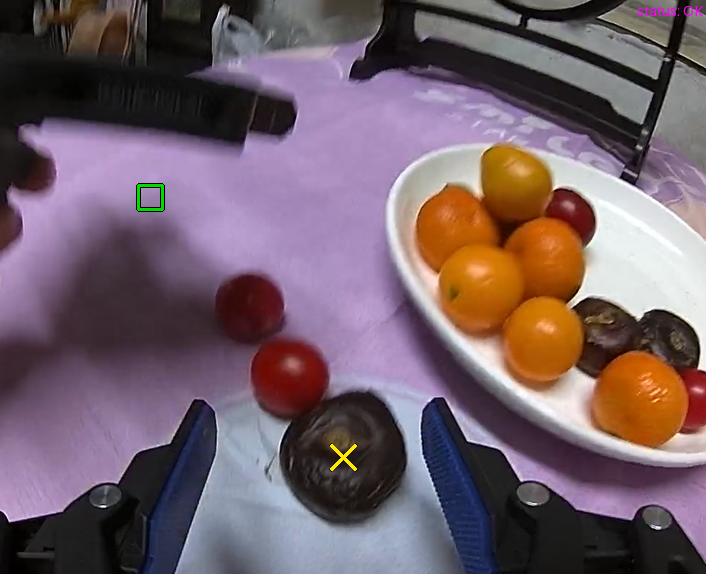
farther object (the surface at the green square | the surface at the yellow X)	the surface at the green square
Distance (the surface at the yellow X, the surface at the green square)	8.6 inches
